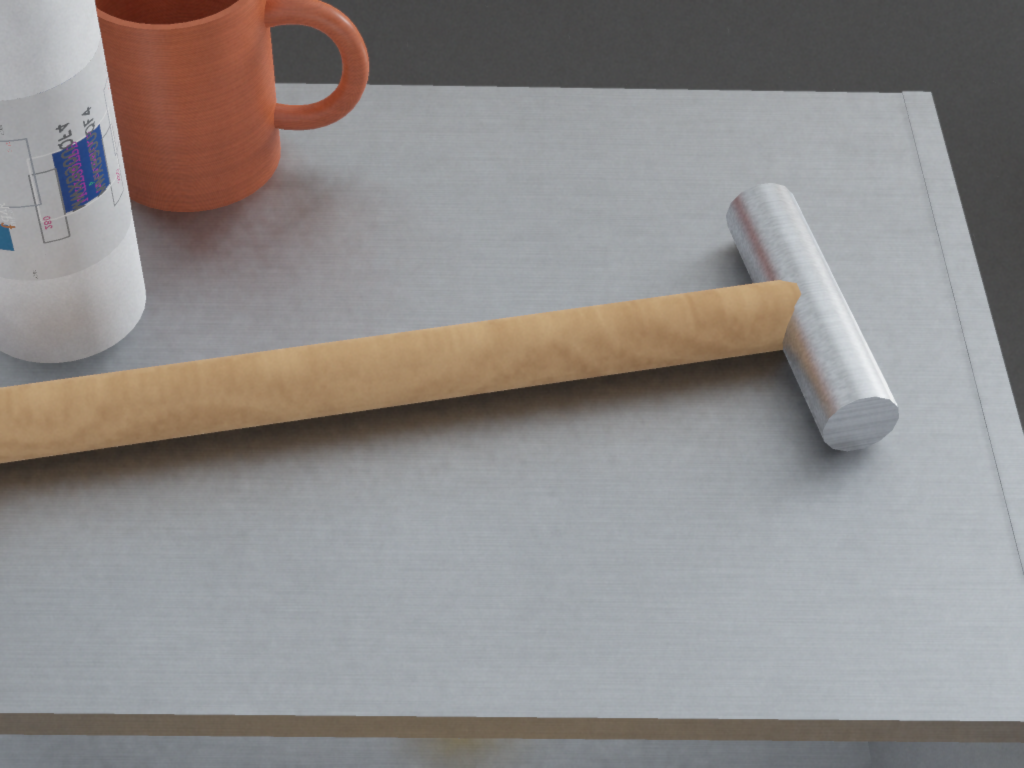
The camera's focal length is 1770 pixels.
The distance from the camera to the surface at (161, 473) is 590 mm.
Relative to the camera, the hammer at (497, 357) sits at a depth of 600 mm.
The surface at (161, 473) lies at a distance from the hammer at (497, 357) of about 119 mm.
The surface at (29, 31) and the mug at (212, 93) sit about 121 mm from each other.
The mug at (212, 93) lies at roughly 643 mm from the camera.
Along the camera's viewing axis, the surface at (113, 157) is 587 mm out.
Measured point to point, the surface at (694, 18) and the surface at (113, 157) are 2133 mm apart.
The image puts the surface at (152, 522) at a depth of 576 mm.
